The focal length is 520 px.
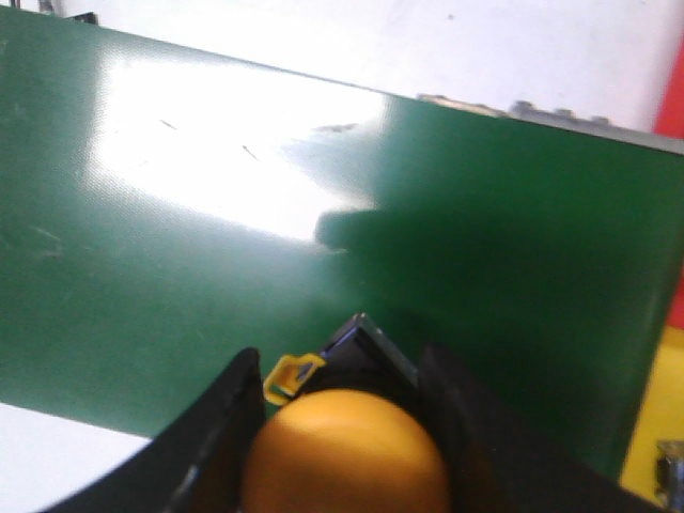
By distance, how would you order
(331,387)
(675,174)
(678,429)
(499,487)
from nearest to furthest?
(499,487) → (331,387) → (675,174) → (678,429)

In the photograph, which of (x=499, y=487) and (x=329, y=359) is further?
(x=329, y=359)

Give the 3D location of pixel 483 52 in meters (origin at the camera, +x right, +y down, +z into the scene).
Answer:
(0.071, -0.094, 0.261)

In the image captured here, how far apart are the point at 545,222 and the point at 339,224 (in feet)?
0.25

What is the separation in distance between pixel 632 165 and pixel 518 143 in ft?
0.13

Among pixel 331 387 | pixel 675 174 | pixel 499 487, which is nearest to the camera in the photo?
pixel 499 487

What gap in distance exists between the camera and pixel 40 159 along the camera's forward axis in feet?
0.66

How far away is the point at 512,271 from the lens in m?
0.19

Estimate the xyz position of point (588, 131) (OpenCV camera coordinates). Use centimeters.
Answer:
(8.9, -4.0, 18.9)

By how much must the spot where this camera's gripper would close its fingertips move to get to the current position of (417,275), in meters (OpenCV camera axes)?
(0.026, -0.020, 0.079)

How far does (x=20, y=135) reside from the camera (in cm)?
20.0

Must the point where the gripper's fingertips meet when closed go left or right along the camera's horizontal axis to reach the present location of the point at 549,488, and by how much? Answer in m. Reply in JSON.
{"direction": "right", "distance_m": 0.023}

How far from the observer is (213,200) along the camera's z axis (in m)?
0.20

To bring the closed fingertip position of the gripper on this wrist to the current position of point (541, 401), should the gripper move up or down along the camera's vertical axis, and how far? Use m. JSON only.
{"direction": "down", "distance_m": 0.026}

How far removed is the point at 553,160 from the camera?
0.623 ft

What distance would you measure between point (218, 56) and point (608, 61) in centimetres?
18.6

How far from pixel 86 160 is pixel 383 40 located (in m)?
0.15

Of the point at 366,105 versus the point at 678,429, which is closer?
the point at 366,105

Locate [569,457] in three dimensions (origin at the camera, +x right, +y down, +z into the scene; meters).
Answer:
(0.032, 0.030, 0.073)

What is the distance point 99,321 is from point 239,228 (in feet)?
0.21

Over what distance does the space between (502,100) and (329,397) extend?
0.21m

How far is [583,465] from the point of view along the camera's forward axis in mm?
71

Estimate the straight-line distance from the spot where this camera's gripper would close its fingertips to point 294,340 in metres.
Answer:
0.09

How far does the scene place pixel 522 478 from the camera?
6.7 centimetres

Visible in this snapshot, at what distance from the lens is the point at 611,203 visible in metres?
0.19

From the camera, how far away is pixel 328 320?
7.80 inches

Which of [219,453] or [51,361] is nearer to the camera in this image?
[219,453]
